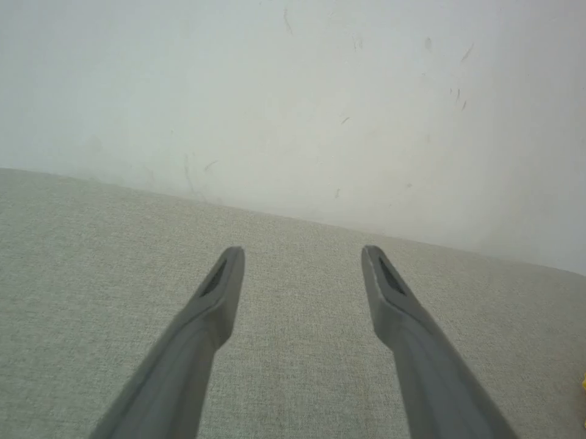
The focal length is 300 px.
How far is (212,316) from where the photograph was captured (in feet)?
0.264

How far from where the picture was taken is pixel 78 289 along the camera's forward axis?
0.774ft

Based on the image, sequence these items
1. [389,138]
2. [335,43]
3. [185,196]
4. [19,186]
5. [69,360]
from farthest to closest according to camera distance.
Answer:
[185,196]
[389,138]
[335,43]
[19,186]
[69,360]

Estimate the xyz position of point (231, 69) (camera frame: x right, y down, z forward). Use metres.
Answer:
(-0.090, -0.220, 0.453)

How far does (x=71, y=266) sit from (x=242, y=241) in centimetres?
15.3

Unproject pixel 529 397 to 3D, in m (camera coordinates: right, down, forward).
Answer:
(0.201, 0.153, 0.226)

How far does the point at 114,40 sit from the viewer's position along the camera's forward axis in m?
0.437

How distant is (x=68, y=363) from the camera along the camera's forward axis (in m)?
0.187

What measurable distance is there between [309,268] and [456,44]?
397mm

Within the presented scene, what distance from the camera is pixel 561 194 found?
557 mm

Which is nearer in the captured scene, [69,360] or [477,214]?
[69,360]

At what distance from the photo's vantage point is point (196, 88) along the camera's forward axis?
468mm

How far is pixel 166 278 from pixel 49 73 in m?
0.417

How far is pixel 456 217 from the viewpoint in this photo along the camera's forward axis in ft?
1.926

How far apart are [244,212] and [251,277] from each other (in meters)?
0.144

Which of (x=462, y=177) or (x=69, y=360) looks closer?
(x=69, y=360)

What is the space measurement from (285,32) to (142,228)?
12.76 inches

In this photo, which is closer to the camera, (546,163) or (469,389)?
(469,389)

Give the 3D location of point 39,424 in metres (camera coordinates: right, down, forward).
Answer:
(-0.137, 0.111, 0.158)

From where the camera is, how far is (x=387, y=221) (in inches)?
23.35

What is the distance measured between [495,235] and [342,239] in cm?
42.5

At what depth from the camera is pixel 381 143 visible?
0.508 metres

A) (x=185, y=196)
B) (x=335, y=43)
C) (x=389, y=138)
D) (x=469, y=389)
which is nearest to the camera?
(x=469, y=389)
